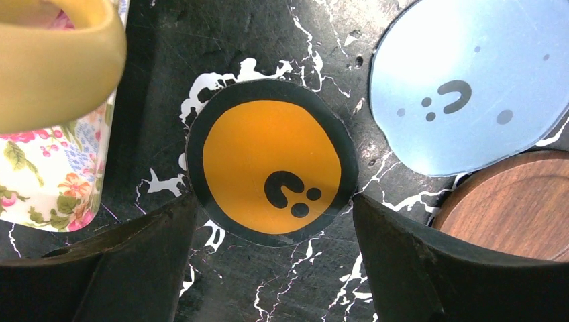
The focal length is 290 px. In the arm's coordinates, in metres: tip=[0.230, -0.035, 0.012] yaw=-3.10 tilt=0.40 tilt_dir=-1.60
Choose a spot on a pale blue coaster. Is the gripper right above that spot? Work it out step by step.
Pale blue coaster: at (470, 94)
Going straight down, the gripper lands at: (274, 198)
Offset right in the picture ≈ 0.084 m
Offset up in the picture ≈ 0.055 m
Picture right, in the arm's axes = (cos(yaw), sin(yaw)) = (cos(-3.10), sin(-3.10)) = (-0.999, -0.042)
Picture up, in the arm's axes = (-sin(yaw), cos(yaw)) = (0.042, -0.999)
Move = offset right * picture right + offset up * picture up = 0.084 * (-0.999, -0.042) + 0.055 * (0.042, -0.999) = (-0.082, -0.058) m
Target = tip + move = (0.230, -0.035) + (-0.082, -0.058) = (0.148, -0.093) m
Distance to move = sqrt((-0.082)^2 + (-0.058)^2) = 0.100 m
Lined up (within 0.02 m)? 0.100 >= 0.02, so no
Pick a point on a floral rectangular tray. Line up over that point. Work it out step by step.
Floral rectangular tray: at (54, 174)
Going straight down, the gripper lands at: (274, 198)
Offset right in the picture ≈ -0.107 m
Offset up in the picture ≈ 0.015 m
Picture right, in the arm's axes = (cos(yaw), sin(yaw)) = (cos(-3.10), sin(-3.10)) = (-0.999, -0.042)
Picture up, in the arm's axes = (-sin(yaw), cos(yaw)) = (0.042, -0.999)
Move = offset right * picture right + offset up * picture up = -0.107 * (-0.999, -0.042) + 0.015 * (0.042, -0.999) = (0.108, -0.010) m
Target = tip + move = (0.230, -0.035) + (0.108, -0.010) = (0.338, -0.045) m
Distance to move = sqrt(0.108^2 + (-0.010)^2) = 0.108 m
Lined up before moving (within 0.02 m)? 0.108 >= 0.02, so no
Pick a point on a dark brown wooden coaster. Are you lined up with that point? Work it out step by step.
Dark brown wooden coaster: at (516, 208)
Going straight down, the gripper lands at: (274, 198)
Offset right in the picture ≈ 0.124 m
Offset up in the picture ≈ -0.002 m
Picture right, in the arm's axes = (cos(yaw), sin(yaw)) = (cos(-3.10), sin(-3.10)) = (-0.999, -0.042)
Picture up, in the arm's axes = (-sin(yaw), cos(yaw)) = (0.042, -0.999)
Move = offset right * picture right + offset up * picture up = 0.124 * (-0.999, -0.042) + (-0.002) * (0.042, -0.999) = (-0.124, -0.003) m
Target = tip + move = (0.230, -0.035) + (-0.124, -0.003) = (0.106, -0.038) m
Distance to move = sqrt((-0.124)^2 + (-0.003)^2) = 0.124 m
Lined up (within 0.02 m)? 0.124 >= 0.02, so no
